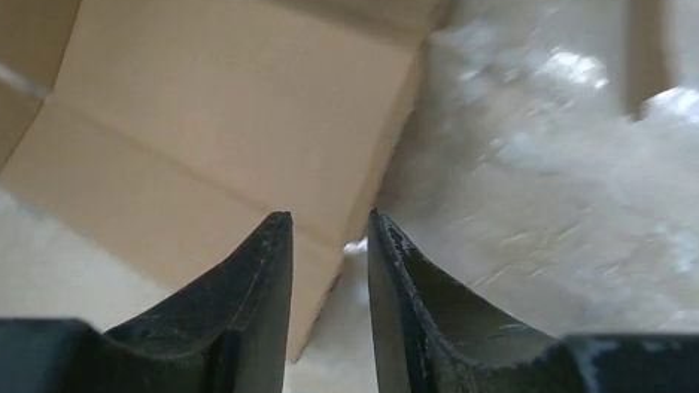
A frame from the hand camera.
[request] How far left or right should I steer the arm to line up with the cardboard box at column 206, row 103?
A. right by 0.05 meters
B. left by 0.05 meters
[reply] B.
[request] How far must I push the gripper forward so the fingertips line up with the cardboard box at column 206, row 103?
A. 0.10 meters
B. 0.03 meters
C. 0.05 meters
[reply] A.
